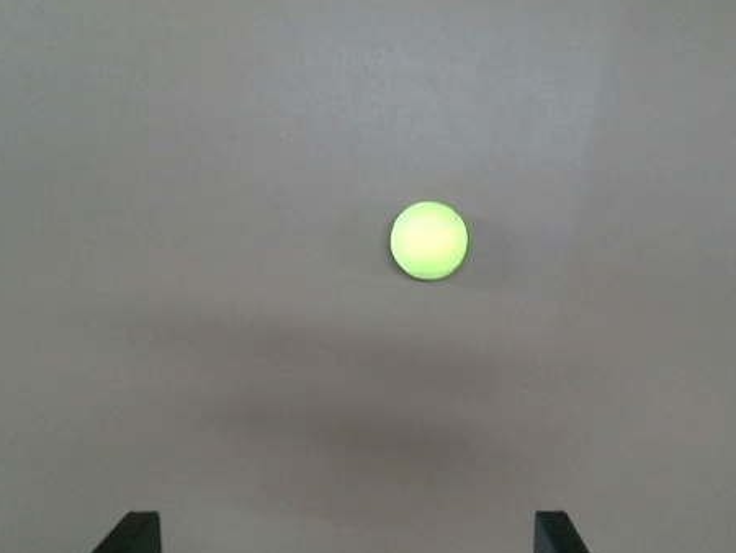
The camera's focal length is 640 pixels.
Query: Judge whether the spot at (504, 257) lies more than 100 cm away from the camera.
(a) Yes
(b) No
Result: (b)
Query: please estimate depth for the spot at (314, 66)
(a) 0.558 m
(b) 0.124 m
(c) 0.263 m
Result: (a)
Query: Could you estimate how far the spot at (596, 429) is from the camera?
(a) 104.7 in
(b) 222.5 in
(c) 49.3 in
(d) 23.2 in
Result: (d)
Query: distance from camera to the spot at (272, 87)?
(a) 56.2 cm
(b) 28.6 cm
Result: (a)
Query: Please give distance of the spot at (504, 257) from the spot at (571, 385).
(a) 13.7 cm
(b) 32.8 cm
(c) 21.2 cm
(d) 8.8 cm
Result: (a)
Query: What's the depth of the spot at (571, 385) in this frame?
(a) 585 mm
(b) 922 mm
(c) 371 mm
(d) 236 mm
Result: (a)
